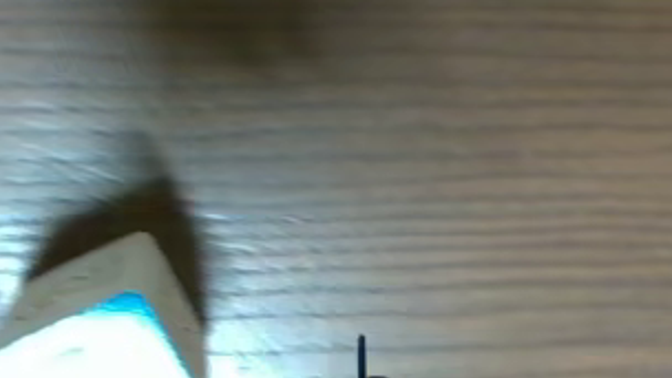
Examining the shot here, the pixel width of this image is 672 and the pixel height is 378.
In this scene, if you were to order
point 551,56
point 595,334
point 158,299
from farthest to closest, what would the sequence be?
point 595,334 → point 551,56 → point 158,299

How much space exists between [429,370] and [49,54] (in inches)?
4.22

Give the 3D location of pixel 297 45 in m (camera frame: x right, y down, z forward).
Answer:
(-0.008, -0.028, 0.142)

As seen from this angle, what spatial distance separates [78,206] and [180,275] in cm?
2.5

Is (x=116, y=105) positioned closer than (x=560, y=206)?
Yes

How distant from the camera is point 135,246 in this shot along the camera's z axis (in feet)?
0.46

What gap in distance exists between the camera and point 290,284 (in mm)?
156

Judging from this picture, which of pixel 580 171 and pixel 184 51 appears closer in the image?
pixel 184 51

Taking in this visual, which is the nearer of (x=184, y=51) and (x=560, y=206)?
(x=184, y=51)

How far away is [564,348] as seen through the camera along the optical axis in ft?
0.57

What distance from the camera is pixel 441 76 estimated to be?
0.15 metres

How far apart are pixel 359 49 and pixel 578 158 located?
56mm

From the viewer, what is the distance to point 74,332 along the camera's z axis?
118mm

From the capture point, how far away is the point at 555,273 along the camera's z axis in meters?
0.17

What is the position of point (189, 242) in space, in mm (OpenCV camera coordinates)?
(-30, 11, 149)

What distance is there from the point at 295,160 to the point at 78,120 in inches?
1.70

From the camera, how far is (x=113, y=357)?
0.12m

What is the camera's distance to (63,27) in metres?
0.13

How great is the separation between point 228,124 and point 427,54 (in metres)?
0.04

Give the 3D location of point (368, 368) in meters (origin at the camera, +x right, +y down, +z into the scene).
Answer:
(0.007, 0.041, 0.165)

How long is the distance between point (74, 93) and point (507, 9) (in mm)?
88

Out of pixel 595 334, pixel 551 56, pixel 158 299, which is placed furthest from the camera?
pixel 595 334

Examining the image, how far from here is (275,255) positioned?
153mm
